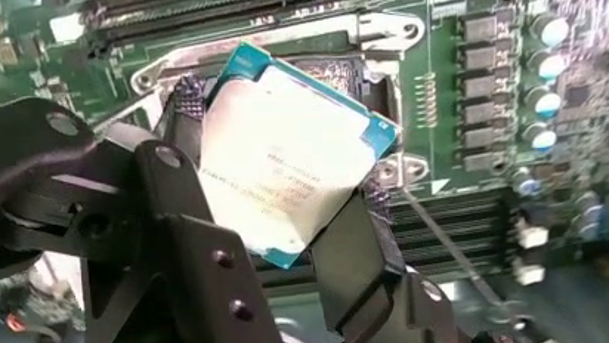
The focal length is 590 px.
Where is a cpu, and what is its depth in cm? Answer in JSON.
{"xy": [284, 160], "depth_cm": 14.5}
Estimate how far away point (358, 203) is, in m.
0.148
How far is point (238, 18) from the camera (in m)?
0.196
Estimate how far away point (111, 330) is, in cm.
9.6
